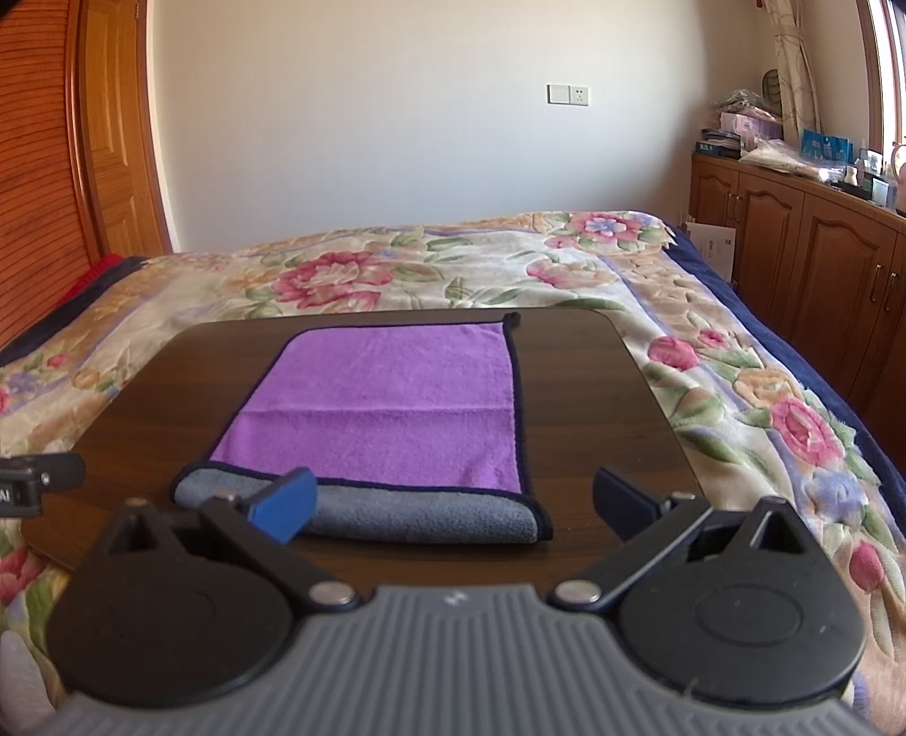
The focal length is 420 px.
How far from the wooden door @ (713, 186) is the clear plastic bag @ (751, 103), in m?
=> 0.417 metres
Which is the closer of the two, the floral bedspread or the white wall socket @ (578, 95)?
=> The floral bedspread
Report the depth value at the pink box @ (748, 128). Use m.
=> 1.116 metres
